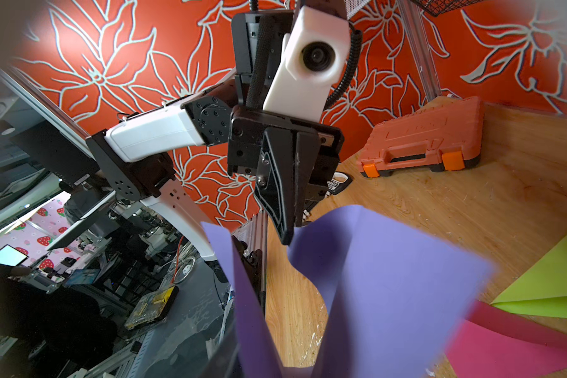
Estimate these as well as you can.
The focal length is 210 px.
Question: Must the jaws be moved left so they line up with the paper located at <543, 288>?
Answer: no

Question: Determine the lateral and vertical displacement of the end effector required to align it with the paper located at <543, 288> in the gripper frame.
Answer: right by 0.307 metres, then down by 0.138 metres

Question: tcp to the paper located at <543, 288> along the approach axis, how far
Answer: about 0.123 metres

